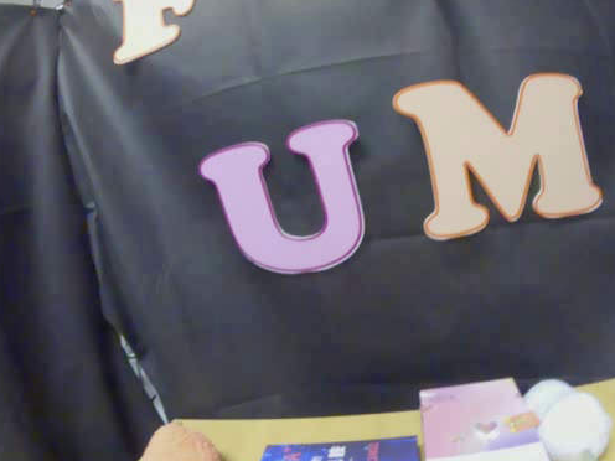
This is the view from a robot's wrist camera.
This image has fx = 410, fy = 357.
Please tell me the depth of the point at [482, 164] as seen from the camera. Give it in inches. 25.9 inches
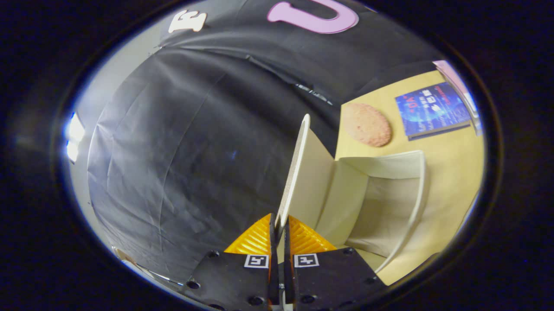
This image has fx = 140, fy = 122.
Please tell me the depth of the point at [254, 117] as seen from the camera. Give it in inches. 23.7 inches
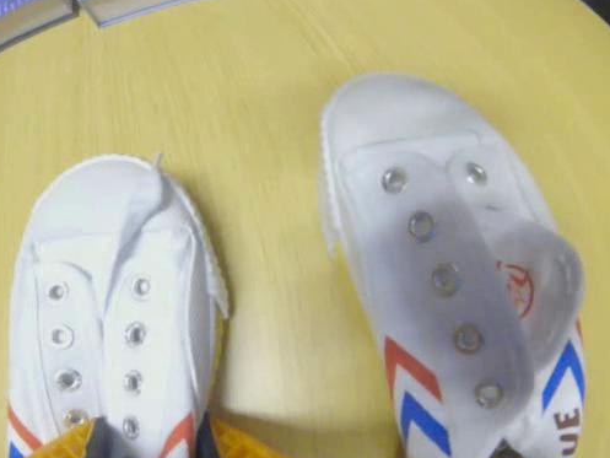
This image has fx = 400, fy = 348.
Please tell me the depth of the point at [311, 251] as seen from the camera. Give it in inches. 7.0 inches
